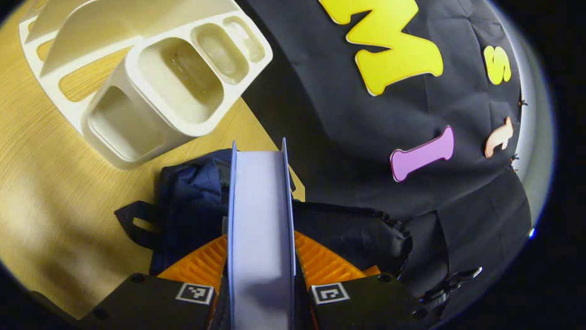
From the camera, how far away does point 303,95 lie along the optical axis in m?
0.505

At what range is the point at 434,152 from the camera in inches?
22.95

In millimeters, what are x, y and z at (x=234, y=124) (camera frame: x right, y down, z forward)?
(-137, -108, 444)

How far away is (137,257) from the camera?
0.152 m

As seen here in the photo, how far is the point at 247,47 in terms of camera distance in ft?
0.767

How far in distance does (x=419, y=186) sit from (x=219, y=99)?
0.756m

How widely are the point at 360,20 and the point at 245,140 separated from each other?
1.560 feet

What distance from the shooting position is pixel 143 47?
0.298ft

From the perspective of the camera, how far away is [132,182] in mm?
183

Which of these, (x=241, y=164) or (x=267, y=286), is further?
(x=241, y=164)

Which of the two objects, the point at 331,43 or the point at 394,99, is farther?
the point at 394,99

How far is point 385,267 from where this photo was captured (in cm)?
23.8

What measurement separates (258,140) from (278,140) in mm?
95

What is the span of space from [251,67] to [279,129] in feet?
1.234

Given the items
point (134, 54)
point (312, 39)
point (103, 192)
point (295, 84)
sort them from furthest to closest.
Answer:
point (295, 84) → point (312, 39) → point (103, 192) → point (134, 54)

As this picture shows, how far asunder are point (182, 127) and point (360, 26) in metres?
0.509

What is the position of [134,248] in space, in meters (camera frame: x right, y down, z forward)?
(-0.177, 0.117, 0.153)

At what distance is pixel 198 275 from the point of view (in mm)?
81

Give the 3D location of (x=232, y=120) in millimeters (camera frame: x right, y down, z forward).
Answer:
(-143, -120, 438)

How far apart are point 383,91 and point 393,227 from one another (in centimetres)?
41.8

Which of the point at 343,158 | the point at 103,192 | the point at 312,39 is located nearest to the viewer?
the point at 103,192

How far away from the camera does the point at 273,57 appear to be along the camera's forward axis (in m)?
0.426

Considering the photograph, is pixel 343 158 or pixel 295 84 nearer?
pixel 295 84
